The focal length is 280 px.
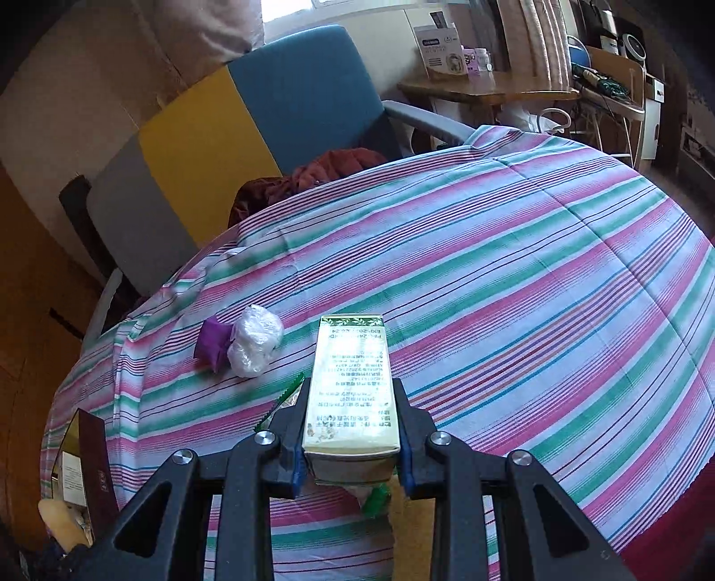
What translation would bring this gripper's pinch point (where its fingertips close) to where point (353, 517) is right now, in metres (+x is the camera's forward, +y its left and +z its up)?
(0.018, 0.000, -0.102)

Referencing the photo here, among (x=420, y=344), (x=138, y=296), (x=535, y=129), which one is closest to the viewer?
(x=420, y=344)

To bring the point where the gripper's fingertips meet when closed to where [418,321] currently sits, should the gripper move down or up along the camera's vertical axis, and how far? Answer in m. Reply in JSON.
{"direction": "up", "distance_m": 0.028}

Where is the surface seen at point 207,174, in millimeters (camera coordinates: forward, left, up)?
(681, 442, 420)

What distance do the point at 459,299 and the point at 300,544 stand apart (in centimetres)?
23.2

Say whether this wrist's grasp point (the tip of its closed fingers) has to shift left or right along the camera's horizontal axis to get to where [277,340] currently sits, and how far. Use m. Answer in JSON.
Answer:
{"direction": "left", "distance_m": 0.071}

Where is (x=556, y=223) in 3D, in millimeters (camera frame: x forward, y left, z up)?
(227, -223, 96)

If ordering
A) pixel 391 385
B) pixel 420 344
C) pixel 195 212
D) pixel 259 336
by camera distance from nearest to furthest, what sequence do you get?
pixel 391 385
pixel 420 344
pixel 259 336
pixel 195 212

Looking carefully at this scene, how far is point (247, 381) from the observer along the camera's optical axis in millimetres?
243

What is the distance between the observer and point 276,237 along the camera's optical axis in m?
0.336

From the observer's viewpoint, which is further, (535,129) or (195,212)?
(195,212)

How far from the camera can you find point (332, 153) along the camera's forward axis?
57.1cm

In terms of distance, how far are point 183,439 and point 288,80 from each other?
866 millimetres

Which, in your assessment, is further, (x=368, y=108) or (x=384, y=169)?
(x=368, y=108)

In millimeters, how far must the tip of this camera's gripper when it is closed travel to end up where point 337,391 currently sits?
36

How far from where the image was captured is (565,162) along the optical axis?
0.280 metres

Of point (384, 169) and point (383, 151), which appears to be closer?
point (384, 169)

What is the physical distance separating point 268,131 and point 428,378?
78.8 centimetres

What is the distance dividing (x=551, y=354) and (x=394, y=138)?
79.5 cm

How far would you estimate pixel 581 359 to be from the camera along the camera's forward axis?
5.97 inches

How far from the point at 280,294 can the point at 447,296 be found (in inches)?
6.87

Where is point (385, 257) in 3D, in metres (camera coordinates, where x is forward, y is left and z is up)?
(0.275, -0.034, 0.055)

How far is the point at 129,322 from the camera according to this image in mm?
405

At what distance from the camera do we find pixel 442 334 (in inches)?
8.23

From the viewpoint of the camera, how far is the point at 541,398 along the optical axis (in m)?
0.151

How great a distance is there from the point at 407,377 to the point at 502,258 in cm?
14.4

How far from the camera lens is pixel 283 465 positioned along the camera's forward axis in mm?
68
